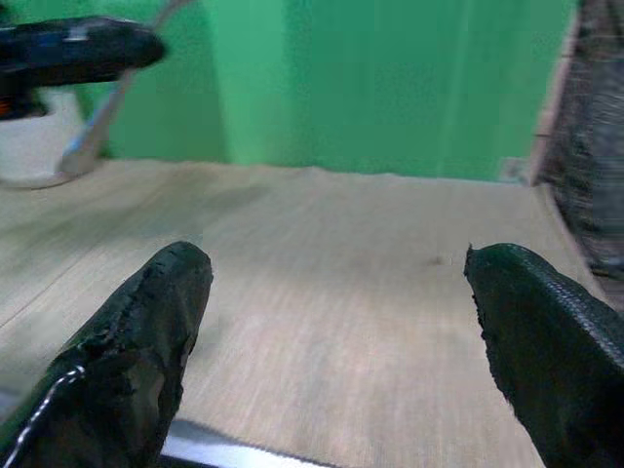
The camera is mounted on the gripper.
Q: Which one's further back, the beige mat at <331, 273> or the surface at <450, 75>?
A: the surface at <450, 75>
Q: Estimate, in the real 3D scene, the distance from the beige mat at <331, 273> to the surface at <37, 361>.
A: 20.0 cm
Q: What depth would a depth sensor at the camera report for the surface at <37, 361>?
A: 24.5 cm
